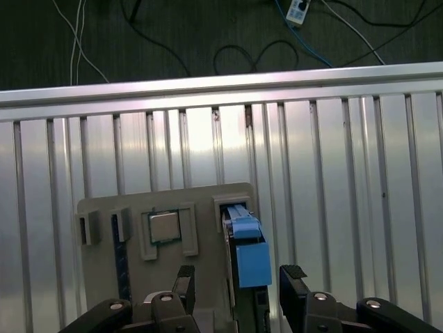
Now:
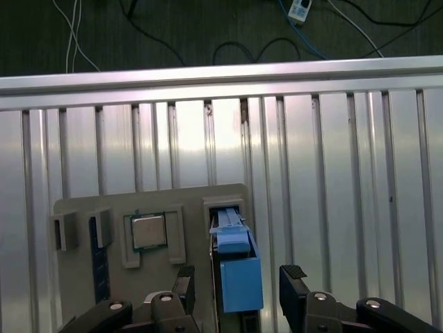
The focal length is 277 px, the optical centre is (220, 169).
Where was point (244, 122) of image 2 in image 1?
[248, 127]
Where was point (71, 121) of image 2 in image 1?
[91, 128]
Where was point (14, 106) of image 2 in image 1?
[39, 115]
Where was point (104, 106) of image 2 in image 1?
[121, 114]
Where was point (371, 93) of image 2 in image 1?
[363, 98]
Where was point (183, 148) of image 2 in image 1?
[193, 151]
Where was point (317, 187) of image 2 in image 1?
[316, 185]
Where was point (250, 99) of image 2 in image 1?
[253, 105]
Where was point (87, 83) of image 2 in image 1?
[106, 93]
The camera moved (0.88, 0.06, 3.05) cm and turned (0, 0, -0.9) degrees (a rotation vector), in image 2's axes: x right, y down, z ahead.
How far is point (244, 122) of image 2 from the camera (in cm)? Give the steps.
Match in image 1: (248, 127)
Lens distortion: small
With the camera's turn undone = (248, 127) rotated by (0, 0, 0.9) degrees = (249, 127)
Parallax in x = 249 - 244 = 5 px, too small to triangulate
Depth: about 31.2 cm
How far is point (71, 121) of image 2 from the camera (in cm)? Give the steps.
Match in image 1: (91, 128)
Lens distortion: small
With the camera's turn undone = (91, 128) rotated by (0, 0, 0.9) degrees = (92, 126)
Parallax in x = 92 - 71 = 21 px
Pixels from centre = 92 - 220 = -128 px
Depth = (focal length * move right - pixels from centre * move ahead) / parallax = (277 * 0.88 - (-128) * 3.05) / 21 = (243.76 - (-390.4)) / 21 = 634.16 / 21 = 30.2 cm
